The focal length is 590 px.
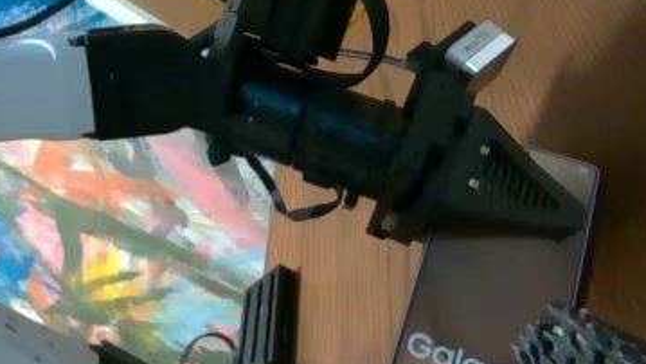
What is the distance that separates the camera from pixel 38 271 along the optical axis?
1229mm

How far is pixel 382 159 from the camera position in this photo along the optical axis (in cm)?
32.6

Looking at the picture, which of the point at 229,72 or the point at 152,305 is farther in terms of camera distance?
the point at 152,305

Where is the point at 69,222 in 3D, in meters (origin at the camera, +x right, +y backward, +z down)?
(-0.510, -1.114, 0.084)

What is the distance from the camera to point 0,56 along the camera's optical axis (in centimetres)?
26.3

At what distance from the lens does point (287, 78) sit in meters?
0.333

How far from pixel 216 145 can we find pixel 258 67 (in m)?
0.051

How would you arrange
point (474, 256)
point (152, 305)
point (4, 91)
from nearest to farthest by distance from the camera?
1. point (4, 91)
2. point (474, 256)
3. point (152, 305)

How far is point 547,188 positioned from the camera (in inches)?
13.14

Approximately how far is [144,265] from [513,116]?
37.02 inches

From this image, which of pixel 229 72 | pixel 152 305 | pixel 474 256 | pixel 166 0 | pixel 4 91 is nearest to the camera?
pixel 4 91

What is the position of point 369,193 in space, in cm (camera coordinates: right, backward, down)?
(2.4, -33.7, 0.6)

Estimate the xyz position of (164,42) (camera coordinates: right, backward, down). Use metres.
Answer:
(-0.082, -0.293, -0.073)

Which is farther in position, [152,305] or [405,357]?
[152,305]

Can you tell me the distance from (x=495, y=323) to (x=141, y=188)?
840mm

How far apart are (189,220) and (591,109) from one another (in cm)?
83.4

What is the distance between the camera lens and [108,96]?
28.7cm

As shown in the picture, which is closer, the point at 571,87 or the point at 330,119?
the point at 330,119

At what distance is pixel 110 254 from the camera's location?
1.182m

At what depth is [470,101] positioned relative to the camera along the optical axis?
331 millimetres

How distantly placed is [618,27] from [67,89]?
0.342 metres

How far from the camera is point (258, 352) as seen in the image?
519 mm

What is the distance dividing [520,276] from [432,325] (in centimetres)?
5.4
